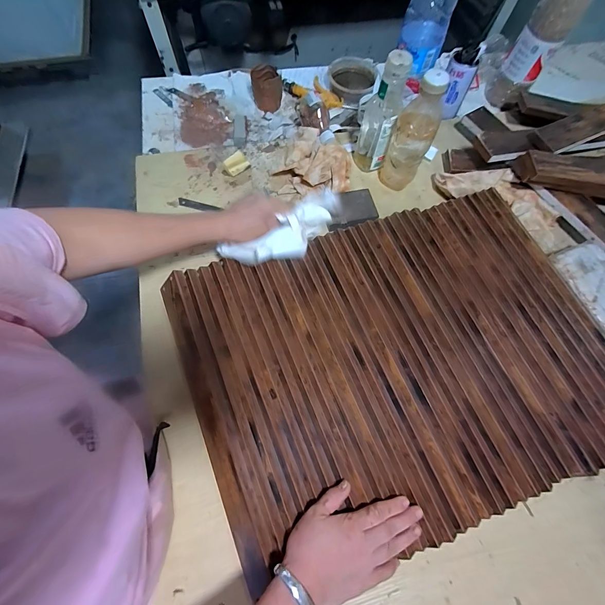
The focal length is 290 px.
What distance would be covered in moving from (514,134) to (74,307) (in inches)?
31.98

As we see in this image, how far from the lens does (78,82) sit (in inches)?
80.06

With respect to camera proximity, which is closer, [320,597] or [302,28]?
[320,597]

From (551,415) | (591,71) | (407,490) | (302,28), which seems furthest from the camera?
(302,28)

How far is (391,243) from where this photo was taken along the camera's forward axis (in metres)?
0.513

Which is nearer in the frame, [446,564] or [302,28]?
[446,564]

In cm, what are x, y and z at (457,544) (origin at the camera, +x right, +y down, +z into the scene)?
(22.1, 34.6, 42.0)

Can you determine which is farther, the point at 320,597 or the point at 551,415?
the point at 551,415

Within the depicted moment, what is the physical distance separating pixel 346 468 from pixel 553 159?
2.182ft

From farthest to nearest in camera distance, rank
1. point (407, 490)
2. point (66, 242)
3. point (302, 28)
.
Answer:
point (302, 28)
point (407, 490)
point (66, 242)

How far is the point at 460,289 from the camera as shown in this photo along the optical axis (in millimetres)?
489

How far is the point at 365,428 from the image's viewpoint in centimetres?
41.2

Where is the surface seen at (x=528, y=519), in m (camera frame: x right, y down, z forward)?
(0.334, 0.321, 0.434)

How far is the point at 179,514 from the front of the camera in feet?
1.353

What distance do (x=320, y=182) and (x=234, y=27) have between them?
91.6 cm

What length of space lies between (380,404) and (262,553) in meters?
0.236

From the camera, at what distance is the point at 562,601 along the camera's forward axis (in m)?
0.401

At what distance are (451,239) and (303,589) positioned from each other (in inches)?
21.14

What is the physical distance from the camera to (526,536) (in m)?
0.424

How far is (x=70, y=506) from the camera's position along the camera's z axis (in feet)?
0.652

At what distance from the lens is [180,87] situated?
0.726m

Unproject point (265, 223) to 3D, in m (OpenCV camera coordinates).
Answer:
(-0.059, -0.128, 0.473)

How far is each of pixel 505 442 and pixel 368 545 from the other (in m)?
0.236
